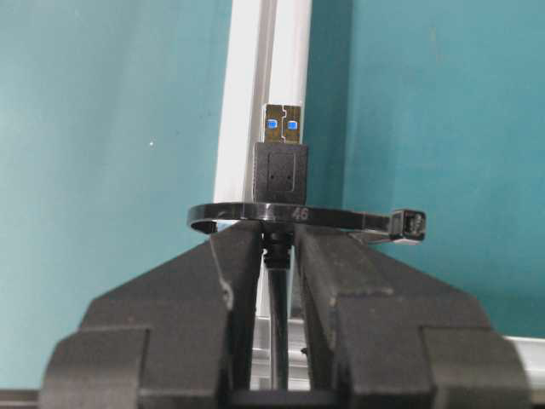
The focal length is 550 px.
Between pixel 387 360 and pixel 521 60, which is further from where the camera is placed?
pixel 521 60

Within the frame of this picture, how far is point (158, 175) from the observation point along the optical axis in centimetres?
22.1

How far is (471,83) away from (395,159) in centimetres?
4.9

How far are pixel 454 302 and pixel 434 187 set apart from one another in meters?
0.153

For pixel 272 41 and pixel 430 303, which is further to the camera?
pixel 272 41

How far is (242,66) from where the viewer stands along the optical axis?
0.681ft

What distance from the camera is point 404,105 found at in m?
0.233

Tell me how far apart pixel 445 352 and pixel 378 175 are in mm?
160

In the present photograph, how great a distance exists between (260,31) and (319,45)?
3.5 cm

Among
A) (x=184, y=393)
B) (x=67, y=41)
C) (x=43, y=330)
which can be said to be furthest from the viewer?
(x=67, y=41)

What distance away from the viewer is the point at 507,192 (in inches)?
8.94

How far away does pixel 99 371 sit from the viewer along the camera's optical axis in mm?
66

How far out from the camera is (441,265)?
219 mm

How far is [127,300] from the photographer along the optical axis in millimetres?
80

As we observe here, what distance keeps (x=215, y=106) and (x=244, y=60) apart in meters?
0.028

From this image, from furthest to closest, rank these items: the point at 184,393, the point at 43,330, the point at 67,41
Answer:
the point at 67,41 → the point at 43,330 → the point at 184,393

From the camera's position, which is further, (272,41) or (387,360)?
(272,41)

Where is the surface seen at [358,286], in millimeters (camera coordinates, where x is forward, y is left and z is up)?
(87, -14, -12)

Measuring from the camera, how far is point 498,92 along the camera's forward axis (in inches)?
9.32

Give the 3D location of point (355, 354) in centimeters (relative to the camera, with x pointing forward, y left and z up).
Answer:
(7.0, -1.1, -1.8)

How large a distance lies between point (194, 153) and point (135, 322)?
154 millimetres

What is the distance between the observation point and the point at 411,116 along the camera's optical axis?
23.2 centimetres

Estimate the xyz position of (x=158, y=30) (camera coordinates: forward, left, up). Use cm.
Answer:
(23.5, 4.7, 7.7)
